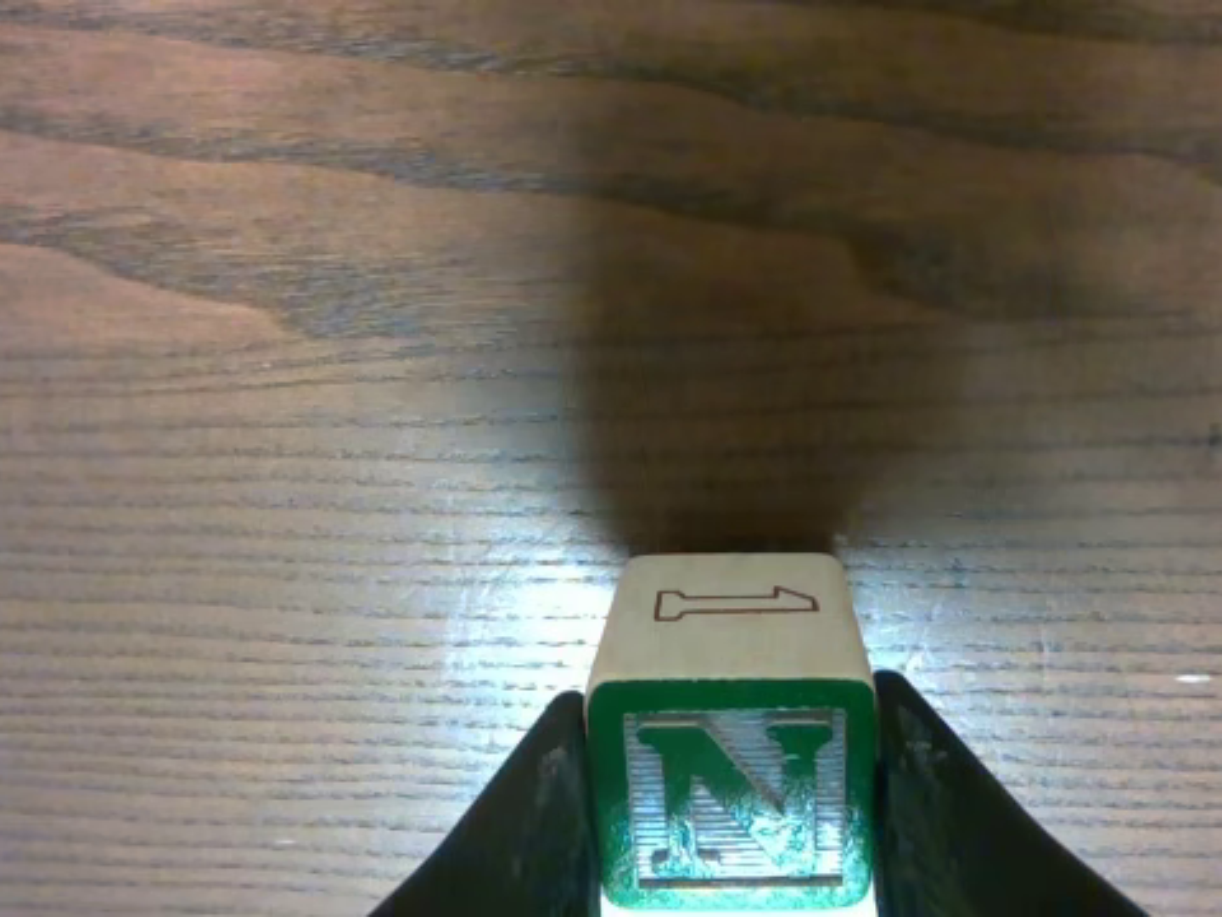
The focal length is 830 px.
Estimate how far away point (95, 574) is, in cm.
12.7
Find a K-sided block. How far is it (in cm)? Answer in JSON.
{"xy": [729, 701], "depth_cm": 8.1}
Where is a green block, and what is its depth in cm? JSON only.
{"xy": [729, 760], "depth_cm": 8.2}
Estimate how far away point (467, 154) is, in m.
0.109
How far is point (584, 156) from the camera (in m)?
0.108
